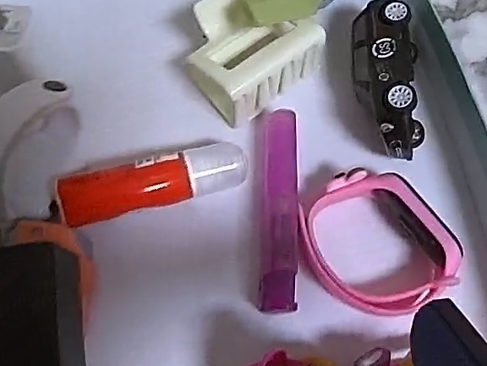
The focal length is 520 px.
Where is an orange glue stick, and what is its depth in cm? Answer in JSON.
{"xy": [148, 180], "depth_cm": 20.1}
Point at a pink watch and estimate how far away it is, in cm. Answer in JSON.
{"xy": [385, 241], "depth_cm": 20.0}
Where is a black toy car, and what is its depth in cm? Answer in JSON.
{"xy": [389, 69], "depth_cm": 19.9}
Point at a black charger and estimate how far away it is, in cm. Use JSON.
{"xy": [20, 322], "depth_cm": 15.5}
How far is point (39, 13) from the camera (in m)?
0.28
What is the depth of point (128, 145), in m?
0.23
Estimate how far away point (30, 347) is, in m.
0.15
